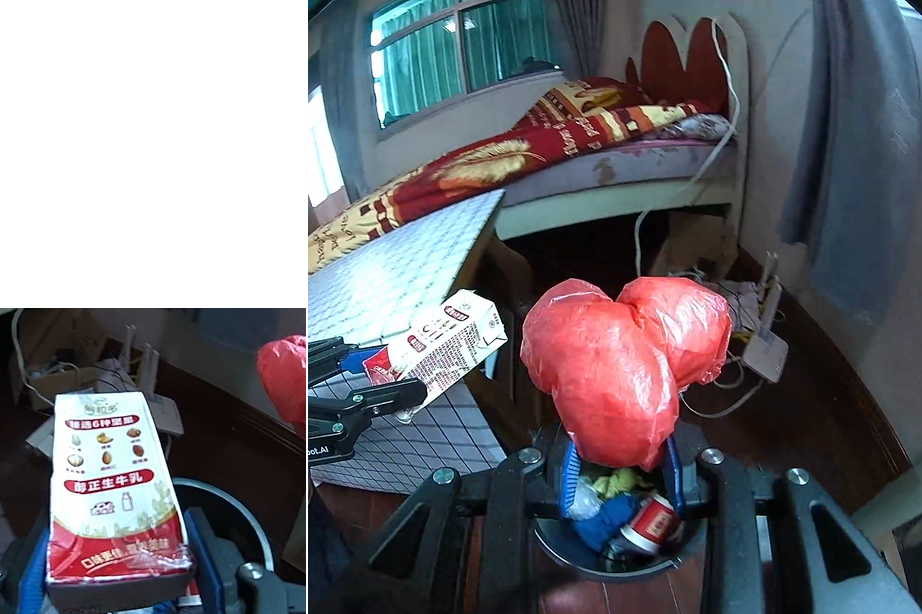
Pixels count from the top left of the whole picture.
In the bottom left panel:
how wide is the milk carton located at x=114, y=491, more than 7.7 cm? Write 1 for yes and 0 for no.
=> 0
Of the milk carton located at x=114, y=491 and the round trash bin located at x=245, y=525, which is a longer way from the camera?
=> round trash bin
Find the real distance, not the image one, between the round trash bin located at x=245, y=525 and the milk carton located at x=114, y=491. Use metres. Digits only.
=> 0.334
